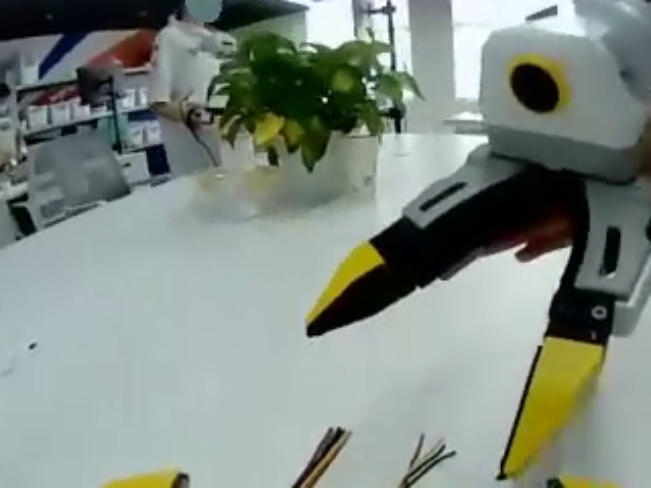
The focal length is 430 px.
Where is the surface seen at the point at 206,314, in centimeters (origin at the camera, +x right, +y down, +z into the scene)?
(-11.9, 6.8, 41.2)

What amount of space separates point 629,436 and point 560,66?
0.217 metres

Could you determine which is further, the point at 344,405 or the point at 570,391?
the point at 344,405

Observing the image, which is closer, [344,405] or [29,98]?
[344,405]

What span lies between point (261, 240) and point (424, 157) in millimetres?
760

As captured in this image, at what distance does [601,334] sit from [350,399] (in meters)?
0.186

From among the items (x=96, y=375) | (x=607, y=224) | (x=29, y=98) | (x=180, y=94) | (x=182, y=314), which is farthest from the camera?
(x=29, y=98)

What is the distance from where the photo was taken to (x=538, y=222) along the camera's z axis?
7.82 inches

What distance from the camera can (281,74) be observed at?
70.0cm

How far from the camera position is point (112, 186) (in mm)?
2474

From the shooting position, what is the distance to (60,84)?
4.435 metres

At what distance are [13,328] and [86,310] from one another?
0.363 ft

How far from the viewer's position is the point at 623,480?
0.541ft

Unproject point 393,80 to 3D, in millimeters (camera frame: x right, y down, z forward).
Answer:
(119, -304, 746)

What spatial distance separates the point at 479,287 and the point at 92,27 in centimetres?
618.8

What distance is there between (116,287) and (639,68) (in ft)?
1.831

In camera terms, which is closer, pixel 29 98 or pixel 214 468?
pixel 214 468

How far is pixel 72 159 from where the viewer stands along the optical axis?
2379 mm

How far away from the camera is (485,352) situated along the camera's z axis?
305 millimetres

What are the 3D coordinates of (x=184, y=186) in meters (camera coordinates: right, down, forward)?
(-0.399, -0.166, 1.156)

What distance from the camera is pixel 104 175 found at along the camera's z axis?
2476 millimetres

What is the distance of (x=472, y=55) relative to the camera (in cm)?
498.4

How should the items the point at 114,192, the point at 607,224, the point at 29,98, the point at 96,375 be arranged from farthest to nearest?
the point at 29,98, the point at 114,192, the point at 96,375, the point at 607,224
